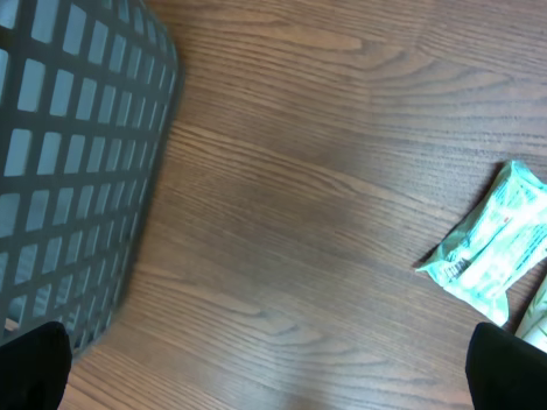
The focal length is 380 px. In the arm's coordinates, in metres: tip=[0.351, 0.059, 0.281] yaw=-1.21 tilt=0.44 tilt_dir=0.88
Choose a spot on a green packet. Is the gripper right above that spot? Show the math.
Green packet: pixel (525, 219)
Spot straight below the gripper: (326, 222)
Gap right in the picture ≈ 0.164 m
Gap up in the picture ≈ 0.011 m
Picture right, in the arm's axes = (cos(yaw), sin(yaw)) = (cos(-1.21), sin(-1.21)) = (0.353, -0.936)
Picture up, in the arm's axes = (-sin(yaw), cos(yaw)) = (0.936, 0.353)
Move = gap right × picture right + gap up × picture up = 0.164 × (0.353, -0.936) + 0.011 × (0.936, 0.353) = (0.068, -0.150) m
New position = tip + move = (0.351, 0.059) + (0.068, -0.150) = (0.419, -0.091) m
Length of the move = √(0.068² + (-0.150)²) = 0.165 m
Lined up (within 0.02 m)? 0.165 ≥ 0.02, so no
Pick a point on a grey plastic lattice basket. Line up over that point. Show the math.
Grey plastic lattice basket: pixel (39, 80)
Spot straight below the gripper: (326, 222)
Gap right in the picture ≈ -0.137 m
Gap up in the picture ≈ 0.092 m
Picture right, in the arm's axes = (cos(yaw), sin(yaw)) = (cos(-1.21), sin(-1.21)) = (0.353, -0.936)
Picture up, in the arm's axes = (-sin(yaw), cos(yaw)) = (0.936, 0.353)
Move = gap right × picture right + gap up × picture up = -0.137 × (0.353, -0.936) + 0.092 × (0.936, 0.353) = (0.038, 0.161) m
New position = tip + move = (0.351, 0.059) + (0.038, 0.161) = (0.389, 0.220) m
Length of the move = √(0.038² + 0.161²) = 0.165 m
Already lined up (within 0.02 m)? 0.165 ≥ 0.02, so no
